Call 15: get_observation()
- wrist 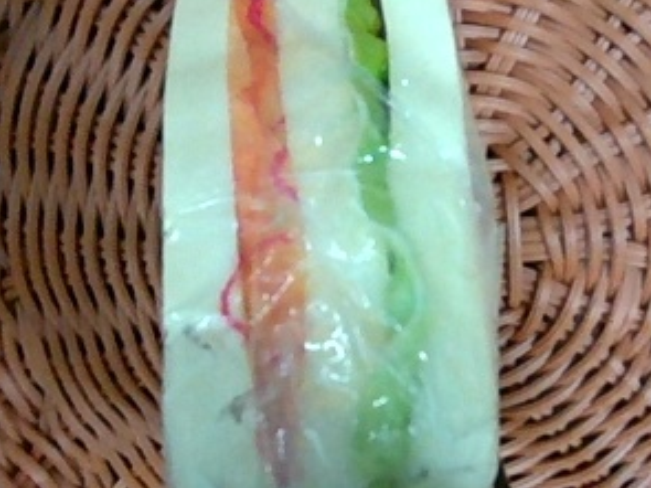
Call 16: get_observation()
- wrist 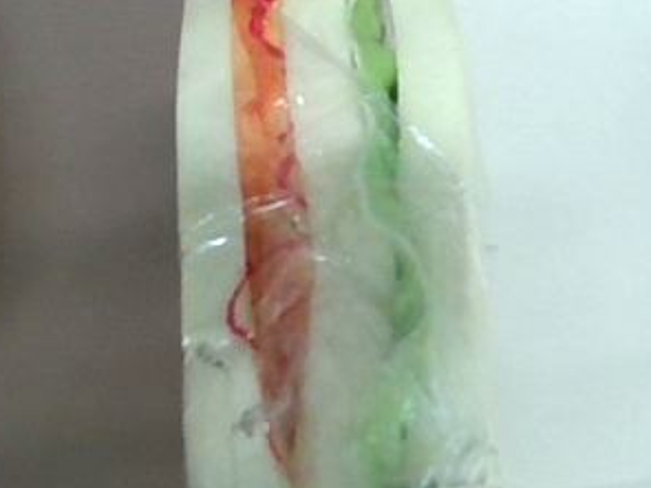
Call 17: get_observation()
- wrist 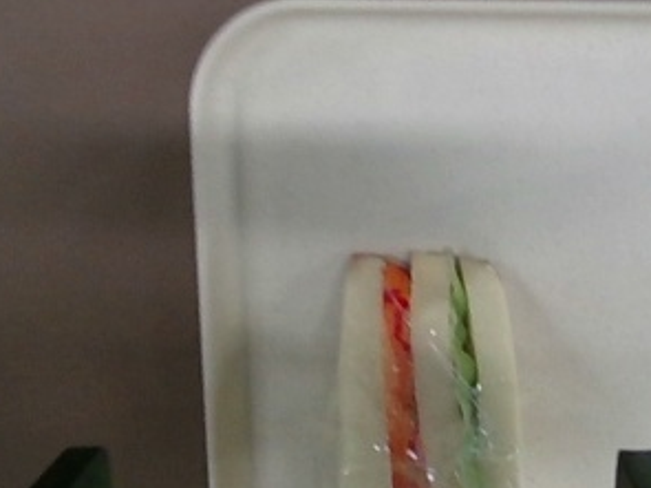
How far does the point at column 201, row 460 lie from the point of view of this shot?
That's 30.8 cm.
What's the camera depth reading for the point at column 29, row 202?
29.5 cm, roughly.
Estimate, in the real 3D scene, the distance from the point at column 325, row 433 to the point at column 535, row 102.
Roughly 12.8 cm.
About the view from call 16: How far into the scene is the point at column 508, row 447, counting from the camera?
It's 37.2 cm away.
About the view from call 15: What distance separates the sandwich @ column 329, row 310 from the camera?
Estimated at 11.5 cm.
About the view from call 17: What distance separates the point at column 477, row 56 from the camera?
I'd say 24.9 cm.
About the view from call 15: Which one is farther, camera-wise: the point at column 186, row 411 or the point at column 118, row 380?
The point at column 118, row 380 is further away.
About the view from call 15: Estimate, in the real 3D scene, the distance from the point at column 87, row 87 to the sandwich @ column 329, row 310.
Roughly 10.9 cm.
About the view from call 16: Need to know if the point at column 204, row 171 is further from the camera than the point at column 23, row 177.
No.
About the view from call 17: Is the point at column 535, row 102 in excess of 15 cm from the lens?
Yes.
